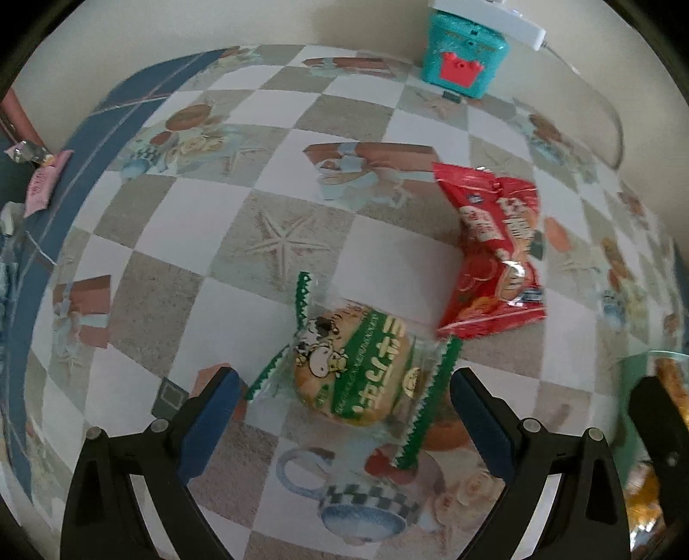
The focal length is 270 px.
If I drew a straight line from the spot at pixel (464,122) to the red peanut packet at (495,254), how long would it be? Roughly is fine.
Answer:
16 cm
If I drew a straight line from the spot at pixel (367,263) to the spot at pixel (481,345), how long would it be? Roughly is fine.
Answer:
7 cm
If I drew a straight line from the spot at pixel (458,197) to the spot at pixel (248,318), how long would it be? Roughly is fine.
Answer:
11 cm
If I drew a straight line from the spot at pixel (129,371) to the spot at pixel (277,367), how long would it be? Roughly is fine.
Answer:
9 cm
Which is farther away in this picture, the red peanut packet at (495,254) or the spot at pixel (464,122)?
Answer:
The spot at pixel (464,122), by depth.
